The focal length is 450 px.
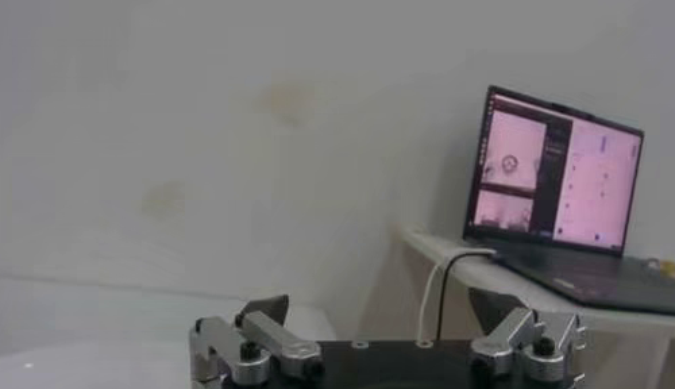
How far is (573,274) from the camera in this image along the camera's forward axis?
578mm

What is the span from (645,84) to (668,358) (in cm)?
55.5

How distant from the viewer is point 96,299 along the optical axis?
2.041ft

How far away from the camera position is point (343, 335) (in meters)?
0.79

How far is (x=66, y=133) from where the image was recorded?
651 millimetres

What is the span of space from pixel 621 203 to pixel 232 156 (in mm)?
718

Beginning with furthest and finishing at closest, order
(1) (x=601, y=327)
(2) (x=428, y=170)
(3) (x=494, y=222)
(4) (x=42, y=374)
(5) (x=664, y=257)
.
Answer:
1. (5) (x=664, y=257)
2. (2) (x=428, y=170)
3. (3) (x=494, y=222)
4. (1) (x=601, y=327)
5. (4) (x=42, y=374)

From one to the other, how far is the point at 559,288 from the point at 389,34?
1.599ft

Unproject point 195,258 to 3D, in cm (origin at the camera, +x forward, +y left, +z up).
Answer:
(71.9, 22.6, -10.2)

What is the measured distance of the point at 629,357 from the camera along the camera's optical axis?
2.978 ft

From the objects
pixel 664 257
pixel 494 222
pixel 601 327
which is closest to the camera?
pixel 601 327

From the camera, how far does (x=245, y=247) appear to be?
73.7 centimetres

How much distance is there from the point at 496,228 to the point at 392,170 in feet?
0.67

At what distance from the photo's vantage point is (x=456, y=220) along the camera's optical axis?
32.86 inches

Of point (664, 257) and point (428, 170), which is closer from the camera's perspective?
point (428, 170)

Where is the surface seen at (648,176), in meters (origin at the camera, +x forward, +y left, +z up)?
(0.939, -0.687, 0.040)

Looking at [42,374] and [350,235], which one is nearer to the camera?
[42,374]

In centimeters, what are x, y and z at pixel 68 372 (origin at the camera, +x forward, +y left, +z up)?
(43.6, 25.8, -17.0)

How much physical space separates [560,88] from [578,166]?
0.589 ft

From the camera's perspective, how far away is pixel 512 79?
82.8 cm

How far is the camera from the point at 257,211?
73.5cm

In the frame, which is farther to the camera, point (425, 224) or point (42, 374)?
point (425, 224)

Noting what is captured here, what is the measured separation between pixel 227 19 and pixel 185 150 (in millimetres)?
210
